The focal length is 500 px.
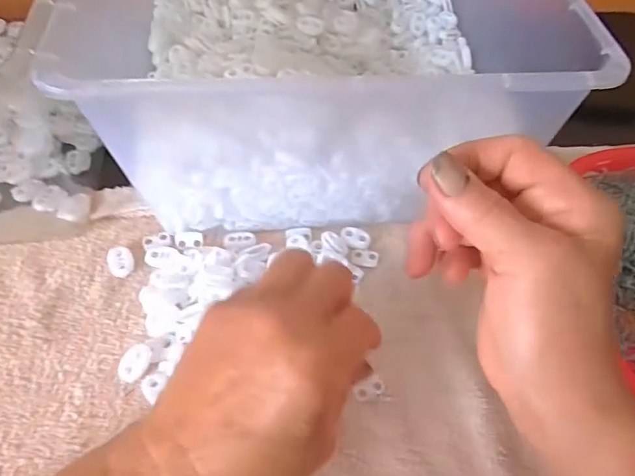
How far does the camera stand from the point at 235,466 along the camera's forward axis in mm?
191

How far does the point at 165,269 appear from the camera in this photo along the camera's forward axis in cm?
34.0

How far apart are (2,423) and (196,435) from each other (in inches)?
6.33

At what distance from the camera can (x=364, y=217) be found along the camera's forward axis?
35.9cm

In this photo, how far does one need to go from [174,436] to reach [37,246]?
22.1 cm

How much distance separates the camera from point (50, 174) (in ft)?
1.302

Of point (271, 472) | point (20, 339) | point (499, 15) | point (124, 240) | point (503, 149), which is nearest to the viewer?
point (271, 472)

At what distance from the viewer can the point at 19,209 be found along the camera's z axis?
1.223ft

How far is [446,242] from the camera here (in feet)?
0.763

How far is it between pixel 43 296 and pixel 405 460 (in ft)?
0.810

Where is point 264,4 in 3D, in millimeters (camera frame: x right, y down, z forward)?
(-43, -194, 424)

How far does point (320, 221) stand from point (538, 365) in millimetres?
197

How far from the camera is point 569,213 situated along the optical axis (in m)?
0.197

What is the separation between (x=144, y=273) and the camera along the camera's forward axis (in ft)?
1.140

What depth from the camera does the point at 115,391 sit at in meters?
0.301

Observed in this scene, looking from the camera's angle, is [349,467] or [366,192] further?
[366,192]

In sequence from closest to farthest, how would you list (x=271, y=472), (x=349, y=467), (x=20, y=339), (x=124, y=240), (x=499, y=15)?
(x=271, y=472)
(x=349, y=467)
(x=20, y=339)
(x=124, y=240)
(x=499, y=15)

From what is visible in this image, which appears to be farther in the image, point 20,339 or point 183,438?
point 20,339

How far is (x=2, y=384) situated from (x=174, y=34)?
0.909ft

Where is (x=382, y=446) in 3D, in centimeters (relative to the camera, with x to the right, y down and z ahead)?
(3.7, 11.7, 27.9)

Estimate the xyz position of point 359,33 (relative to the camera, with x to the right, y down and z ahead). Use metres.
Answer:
(0.037, -0.180, 0.440)

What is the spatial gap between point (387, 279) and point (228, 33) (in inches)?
9.49

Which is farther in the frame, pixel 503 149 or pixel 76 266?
pixel 76 266
